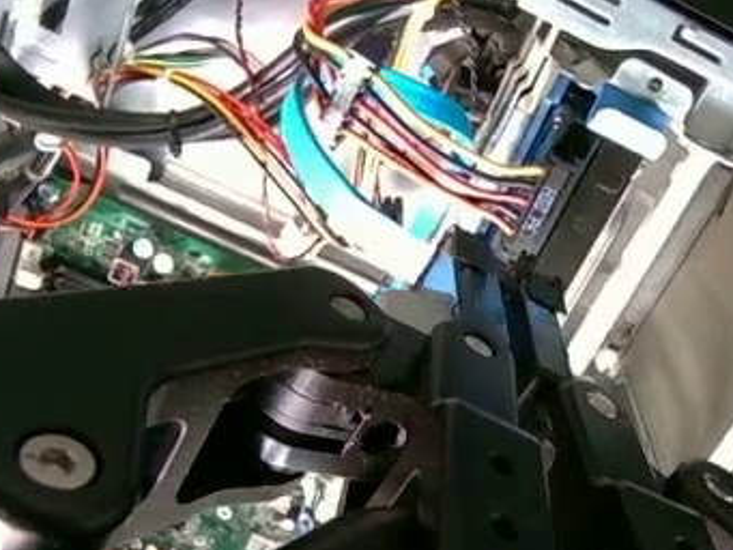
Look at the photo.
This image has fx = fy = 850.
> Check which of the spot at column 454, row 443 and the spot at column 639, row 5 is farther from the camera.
The spot at column 639, row 5
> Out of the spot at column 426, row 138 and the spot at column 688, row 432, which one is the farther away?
The spot at column 688, row 432
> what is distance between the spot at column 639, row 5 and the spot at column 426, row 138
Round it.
Around 5 centimeters
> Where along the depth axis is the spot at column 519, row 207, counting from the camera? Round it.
Around 19 centimeters
